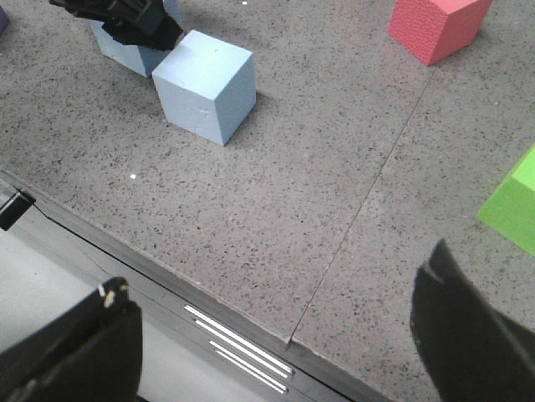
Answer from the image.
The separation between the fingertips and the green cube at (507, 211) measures 246 millimeters.
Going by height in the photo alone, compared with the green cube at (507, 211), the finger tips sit lower.
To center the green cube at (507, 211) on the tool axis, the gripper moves 168 millimeters right and 46 millimeters down.
